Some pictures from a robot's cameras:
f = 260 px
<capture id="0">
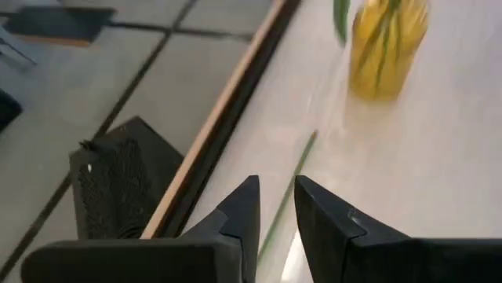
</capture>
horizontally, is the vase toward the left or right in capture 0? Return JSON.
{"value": "right"}
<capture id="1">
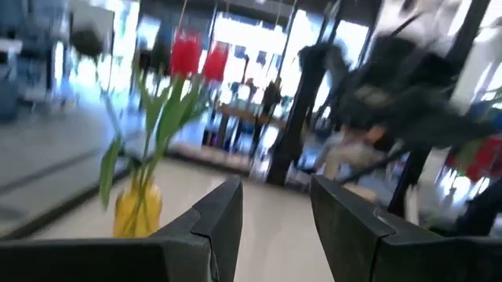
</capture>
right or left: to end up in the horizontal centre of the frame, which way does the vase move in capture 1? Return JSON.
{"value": "right"}
